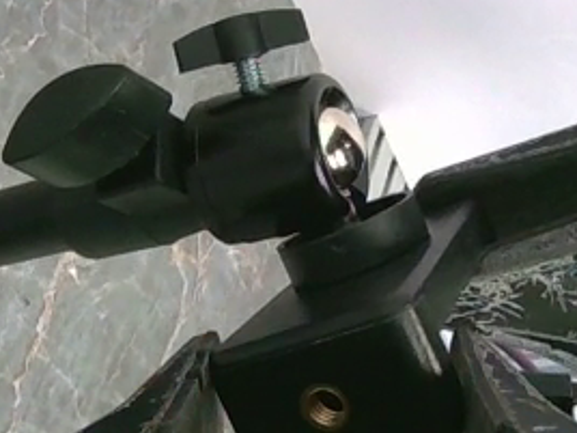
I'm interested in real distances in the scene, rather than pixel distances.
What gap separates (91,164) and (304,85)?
3.9 centimetres

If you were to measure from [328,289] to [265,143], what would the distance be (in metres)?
0.027

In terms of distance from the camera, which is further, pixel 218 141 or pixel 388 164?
pixel 388 164

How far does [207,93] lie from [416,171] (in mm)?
299

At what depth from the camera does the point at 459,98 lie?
65.5cm

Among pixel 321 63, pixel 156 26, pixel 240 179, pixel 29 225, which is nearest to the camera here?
pixel 240 179

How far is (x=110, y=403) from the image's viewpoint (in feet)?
1.141

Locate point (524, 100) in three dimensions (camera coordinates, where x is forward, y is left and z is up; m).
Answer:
(0.641, -0.181, 0.089)

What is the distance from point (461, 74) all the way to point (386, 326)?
1.802ft

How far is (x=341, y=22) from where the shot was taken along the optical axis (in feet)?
2.088

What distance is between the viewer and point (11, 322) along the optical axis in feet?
1.013

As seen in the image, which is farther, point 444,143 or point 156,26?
point 444,143

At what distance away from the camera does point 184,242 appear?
415 millimetres

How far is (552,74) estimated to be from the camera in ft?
2.038

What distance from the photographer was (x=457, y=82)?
2.120ft

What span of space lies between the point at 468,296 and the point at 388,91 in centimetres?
51.5

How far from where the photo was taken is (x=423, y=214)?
17.1 centimetres

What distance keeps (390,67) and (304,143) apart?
1.723 feet

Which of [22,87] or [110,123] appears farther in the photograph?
[22,87]

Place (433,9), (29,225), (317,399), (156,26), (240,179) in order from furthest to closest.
1. (433,9)
2. (156,26)
3. (29,225)
4. (240,179)
5. (317,399)

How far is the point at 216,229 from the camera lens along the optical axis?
0.152 m

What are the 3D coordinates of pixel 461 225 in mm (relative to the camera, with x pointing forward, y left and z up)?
(157, -33, -2)

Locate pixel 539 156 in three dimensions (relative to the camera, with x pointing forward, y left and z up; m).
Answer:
(0.163, -0.049, 0.012)
